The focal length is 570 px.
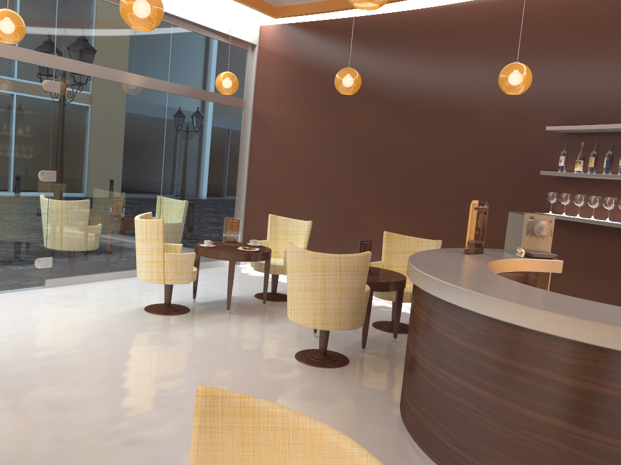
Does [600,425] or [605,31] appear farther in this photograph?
[605,31]

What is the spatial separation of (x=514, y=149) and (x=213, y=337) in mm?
3827

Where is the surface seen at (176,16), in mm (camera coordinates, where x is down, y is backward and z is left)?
(-2877, -7565, 1789)

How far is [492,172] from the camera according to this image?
21.4 feet

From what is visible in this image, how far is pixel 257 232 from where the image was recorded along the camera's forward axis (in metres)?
9.05

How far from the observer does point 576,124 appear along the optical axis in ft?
18.7

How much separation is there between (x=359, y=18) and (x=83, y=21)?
11.7 ft

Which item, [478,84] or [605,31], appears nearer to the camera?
[605,31]

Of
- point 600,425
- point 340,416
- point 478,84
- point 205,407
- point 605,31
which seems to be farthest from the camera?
point 478,84

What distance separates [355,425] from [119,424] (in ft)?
4.86

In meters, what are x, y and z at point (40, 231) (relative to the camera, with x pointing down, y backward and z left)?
(-0.01, -6.46, 3.06)

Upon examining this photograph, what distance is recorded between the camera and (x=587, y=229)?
5.56 metres

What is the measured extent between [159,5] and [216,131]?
4.64m

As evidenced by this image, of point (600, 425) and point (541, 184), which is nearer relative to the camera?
point (600, 425)

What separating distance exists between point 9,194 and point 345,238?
4.25 metres

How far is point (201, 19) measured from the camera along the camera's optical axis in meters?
7.87

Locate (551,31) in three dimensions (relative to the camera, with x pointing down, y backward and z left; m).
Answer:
(-2.11, -5.96, -2.53)

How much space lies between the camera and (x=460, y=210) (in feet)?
22.5

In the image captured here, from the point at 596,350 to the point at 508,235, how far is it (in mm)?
2410

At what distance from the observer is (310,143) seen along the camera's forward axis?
8399 millimetres

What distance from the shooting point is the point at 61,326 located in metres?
5.24

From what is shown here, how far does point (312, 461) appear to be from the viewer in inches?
56.6

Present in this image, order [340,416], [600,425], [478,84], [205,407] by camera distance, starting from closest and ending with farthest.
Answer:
1. [205,407]
2. [600,425]
3. [340,416]
4. [478,84]
